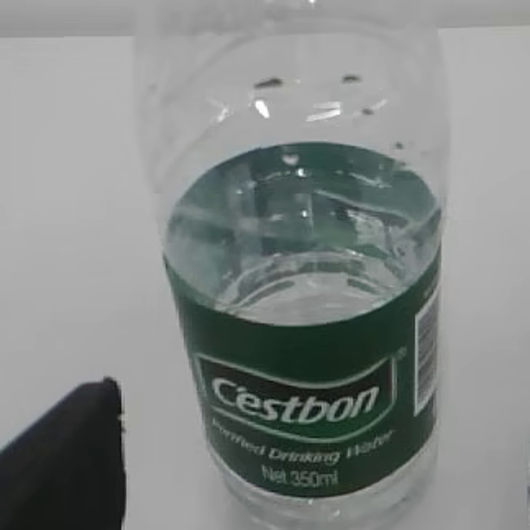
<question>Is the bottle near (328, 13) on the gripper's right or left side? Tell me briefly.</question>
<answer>Right, as far as I can tell.</answer>
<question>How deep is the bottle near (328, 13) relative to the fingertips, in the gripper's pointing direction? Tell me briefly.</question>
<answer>Around 35.3cm to go.</answer>
